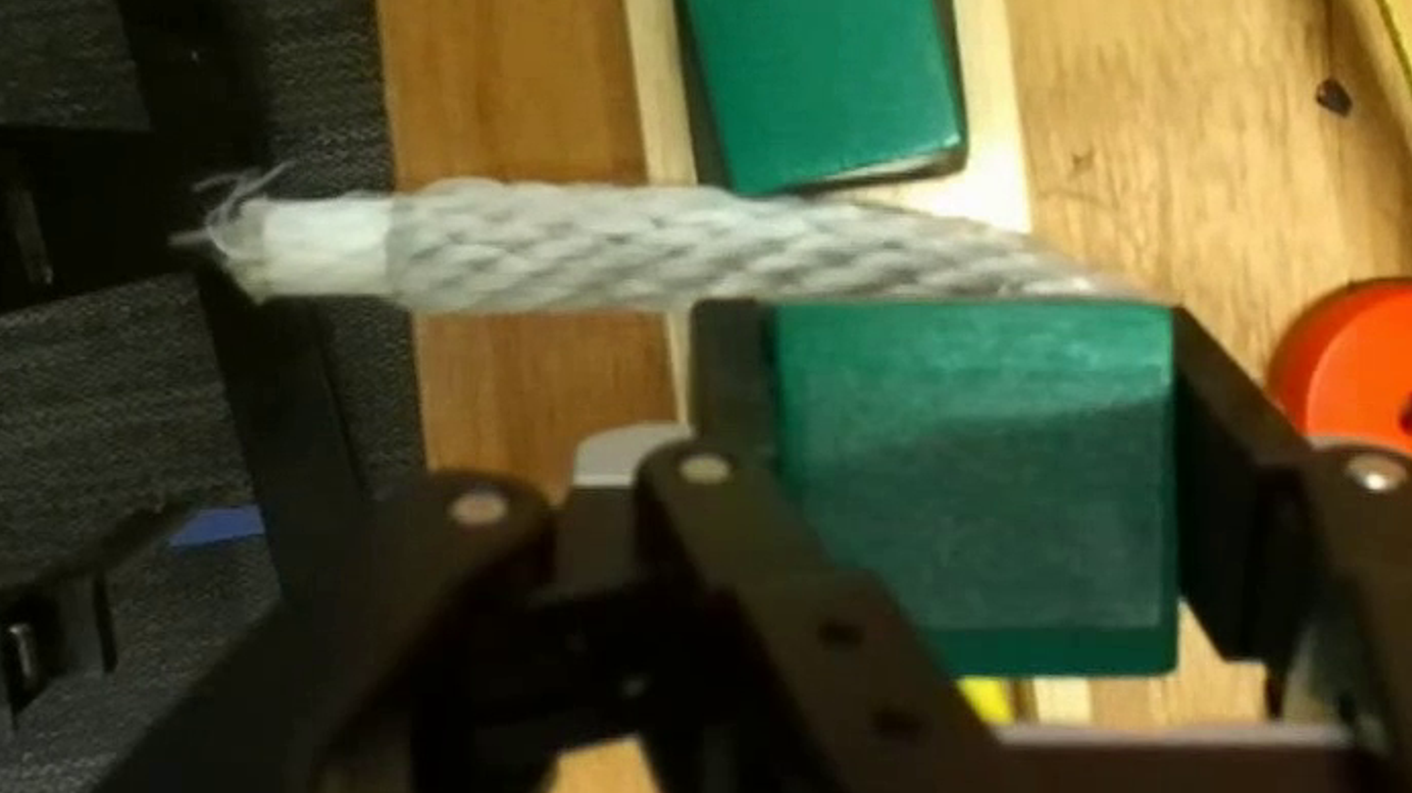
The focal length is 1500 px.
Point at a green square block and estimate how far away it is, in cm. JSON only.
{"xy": [974, 412], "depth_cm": 14.8}
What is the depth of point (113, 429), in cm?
112.6
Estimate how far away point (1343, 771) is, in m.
0.093
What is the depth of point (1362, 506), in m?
0.120
